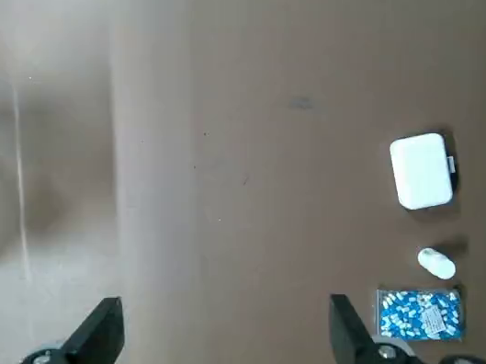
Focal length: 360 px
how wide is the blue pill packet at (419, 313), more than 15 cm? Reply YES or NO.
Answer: NO
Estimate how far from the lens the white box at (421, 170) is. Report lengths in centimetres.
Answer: 53.1 cm
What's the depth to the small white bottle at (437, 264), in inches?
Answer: 20.6 in
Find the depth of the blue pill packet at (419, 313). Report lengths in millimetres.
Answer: 567 mm
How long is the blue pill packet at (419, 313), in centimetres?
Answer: 14.0 cm
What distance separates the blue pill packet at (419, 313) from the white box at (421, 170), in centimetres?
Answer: 23.3 cm
